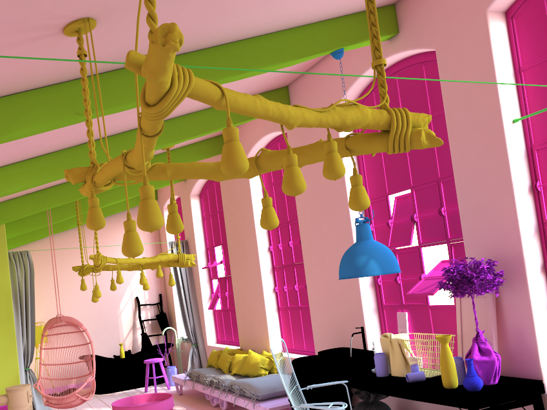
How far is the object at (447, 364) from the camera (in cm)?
422.1
